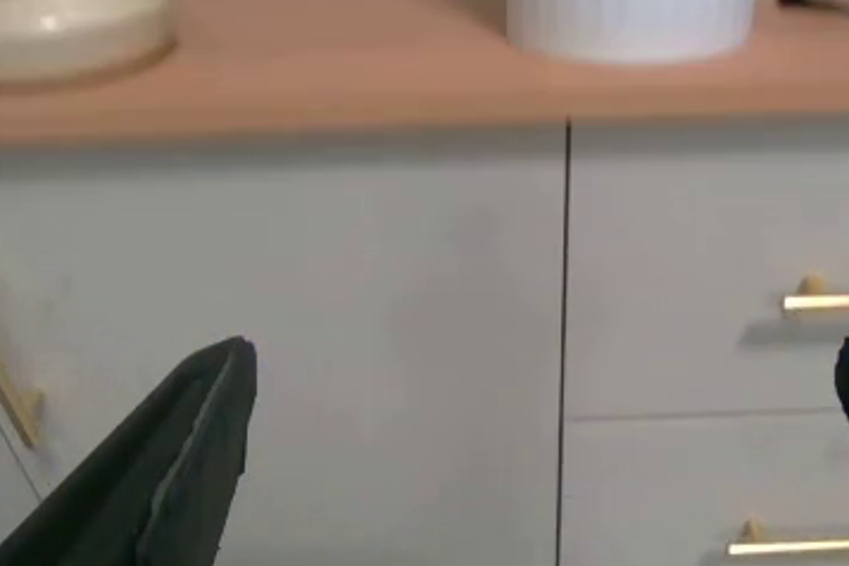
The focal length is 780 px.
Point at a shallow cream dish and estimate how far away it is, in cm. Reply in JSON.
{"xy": [3, 48], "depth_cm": 33.7}
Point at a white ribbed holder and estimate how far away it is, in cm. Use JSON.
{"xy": [605, 5], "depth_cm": 33.8}
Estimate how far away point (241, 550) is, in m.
0.536
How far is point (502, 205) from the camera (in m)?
0.375
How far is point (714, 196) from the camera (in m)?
0.376
